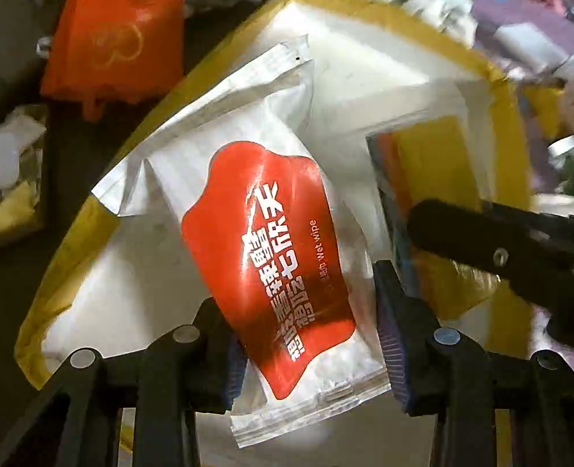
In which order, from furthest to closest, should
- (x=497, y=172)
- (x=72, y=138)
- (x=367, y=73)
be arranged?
(x=72, y=138), (x=367, y=73), (x=497, y=172)

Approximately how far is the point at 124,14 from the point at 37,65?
0.31m

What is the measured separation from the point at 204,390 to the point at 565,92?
315 millimetres

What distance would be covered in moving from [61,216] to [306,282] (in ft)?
1.91

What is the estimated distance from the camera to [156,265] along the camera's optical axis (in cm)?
14.5

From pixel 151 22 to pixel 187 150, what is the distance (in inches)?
23.37

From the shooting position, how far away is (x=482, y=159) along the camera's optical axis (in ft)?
0.66

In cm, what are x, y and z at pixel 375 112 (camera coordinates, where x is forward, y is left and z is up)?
(20.9, -5.5, 7.6)

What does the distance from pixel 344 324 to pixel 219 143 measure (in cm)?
6.4

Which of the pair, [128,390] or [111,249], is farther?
[111,249]

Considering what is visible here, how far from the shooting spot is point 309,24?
0.738ft

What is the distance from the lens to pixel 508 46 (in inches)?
10.53

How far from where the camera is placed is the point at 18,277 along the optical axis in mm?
479

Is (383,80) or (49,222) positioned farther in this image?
(49,222)

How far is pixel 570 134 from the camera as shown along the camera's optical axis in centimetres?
21.3

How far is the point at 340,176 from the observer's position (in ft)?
0.57

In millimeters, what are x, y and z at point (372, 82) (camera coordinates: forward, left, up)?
(223, -59, 103)

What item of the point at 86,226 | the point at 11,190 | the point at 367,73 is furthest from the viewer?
the point at 11,190

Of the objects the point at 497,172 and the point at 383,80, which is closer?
the point at 497,172

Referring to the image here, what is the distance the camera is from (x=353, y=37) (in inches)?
9.19

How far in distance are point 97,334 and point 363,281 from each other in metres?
0.11

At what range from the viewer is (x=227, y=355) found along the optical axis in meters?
0.08

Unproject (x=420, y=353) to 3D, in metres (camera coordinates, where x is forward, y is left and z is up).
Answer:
(0.077, -0.031, -0.029)
